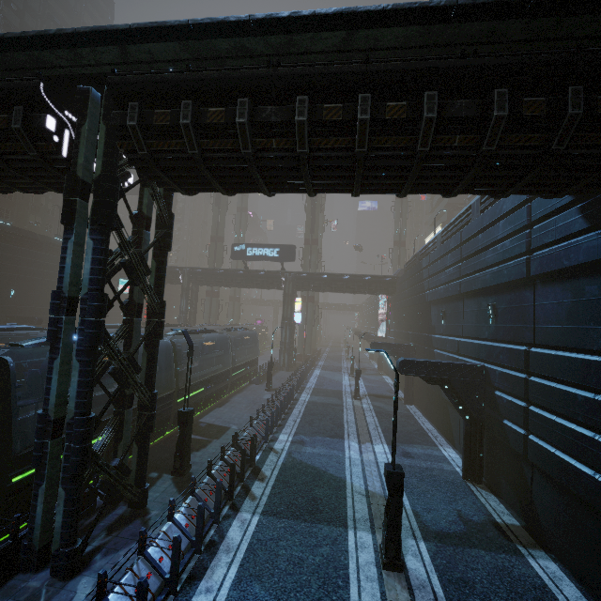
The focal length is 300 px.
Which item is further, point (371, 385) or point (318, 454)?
point (371, 385)

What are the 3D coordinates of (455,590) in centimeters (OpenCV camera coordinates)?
(382, 711, 738)

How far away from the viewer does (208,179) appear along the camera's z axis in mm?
8328

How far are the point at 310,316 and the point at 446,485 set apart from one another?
34545 mm

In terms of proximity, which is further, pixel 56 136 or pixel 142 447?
pixel 142 447

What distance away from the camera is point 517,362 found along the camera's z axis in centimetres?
1062

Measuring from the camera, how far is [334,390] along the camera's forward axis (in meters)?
28.3

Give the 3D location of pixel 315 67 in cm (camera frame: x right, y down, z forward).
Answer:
(31, -497, 641)

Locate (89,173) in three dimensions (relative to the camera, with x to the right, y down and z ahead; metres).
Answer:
(-5.54, -3.34, 7.90)

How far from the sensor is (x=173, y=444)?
14438mm

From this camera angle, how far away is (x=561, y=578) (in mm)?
7930

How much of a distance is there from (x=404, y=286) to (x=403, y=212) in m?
30.5

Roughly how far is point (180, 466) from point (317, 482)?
5383 millimetres

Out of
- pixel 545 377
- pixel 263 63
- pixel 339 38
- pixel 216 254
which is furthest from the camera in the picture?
pixel 216 254

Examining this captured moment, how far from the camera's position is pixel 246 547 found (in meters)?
8.32

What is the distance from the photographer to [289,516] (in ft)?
31.8

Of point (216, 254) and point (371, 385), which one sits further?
point (216, 254)

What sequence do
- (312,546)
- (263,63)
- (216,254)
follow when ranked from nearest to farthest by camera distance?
(263,63) → (312,546) → (216,254)

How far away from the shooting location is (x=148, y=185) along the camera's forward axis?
9.04m

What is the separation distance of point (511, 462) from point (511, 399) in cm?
235

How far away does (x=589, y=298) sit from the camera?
798 centimetres

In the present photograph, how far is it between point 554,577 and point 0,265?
4298 cm

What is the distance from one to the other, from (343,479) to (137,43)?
1504 centimetres
